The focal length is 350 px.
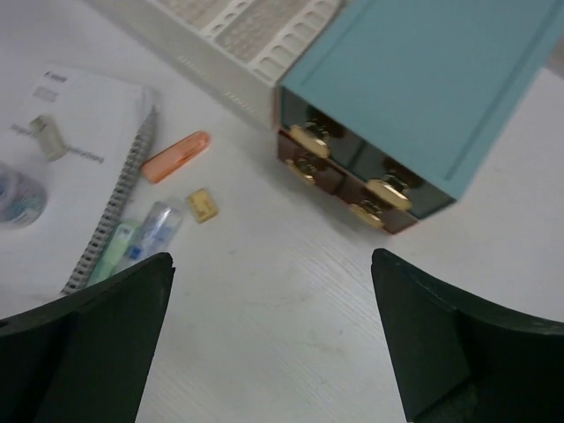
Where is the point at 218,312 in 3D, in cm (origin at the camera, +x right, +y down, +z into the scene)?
(-6.8, 10.4, 36.8)

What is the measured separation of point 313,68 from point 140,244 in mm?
252

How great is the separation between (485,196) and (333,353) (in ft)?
0.83

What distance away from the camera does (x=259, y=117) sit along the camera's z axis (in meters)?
0.42

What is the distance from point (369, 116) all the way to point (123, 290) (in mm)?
222

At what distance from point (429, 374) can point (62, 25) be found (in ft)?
1.85

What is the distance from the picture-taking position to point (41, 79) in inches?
16.92

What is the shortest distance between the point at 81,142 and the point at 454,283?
1.494 feet

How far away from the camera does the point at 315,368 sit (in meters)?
0.36

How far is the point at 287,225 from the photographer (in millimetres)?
394

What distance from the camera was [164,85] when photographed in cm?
43.3

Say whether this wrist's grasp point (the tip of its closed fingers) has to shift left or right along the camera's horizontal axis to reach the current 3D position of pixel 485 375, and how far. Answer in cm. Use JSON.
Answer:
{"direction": "right", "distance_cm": 4.4}

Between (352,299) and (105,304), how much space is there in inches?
12.39

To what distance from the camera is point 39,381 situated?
69 mm

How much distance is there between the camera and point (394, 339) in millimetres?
121

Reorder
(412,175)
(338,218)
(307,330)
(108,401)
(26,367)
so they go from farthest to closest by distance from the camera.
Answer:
1. (338,218)
2. (307,330)
3. (412,175)
4. (108,401)
5. (26,367)

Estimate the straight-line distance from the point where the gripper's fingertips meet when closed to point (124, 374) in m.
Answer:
0.07

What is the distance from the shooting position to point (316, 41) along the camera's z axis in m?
0.28

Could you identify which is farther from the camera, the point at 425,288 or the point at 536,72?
the point at 536,72

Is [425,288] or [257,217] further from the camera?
[257,217]

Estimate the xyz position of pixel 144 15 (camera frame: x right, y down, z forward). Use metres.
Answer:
(-0.160, -0.229, 0.397)

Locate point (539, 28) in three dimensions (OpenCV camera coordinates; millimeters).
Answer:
(217, -157, 293)

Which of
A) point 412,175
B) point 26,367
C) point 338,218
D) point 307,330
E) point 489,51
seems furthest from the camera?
point 338,218

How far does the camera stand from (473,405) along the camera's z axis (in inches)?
2.81

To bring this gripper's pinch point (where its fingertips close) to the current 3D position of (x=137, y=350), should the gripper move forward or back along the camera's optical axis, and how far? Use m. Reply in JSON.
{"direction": "back", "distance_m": 0.035}

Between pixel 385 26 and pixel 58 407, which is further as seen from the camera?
pixel 385 26

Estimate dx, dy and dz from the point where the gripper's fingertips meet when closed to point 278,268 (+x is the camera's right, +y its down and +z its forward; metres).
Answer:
(0.000, 0.040, 0.233)
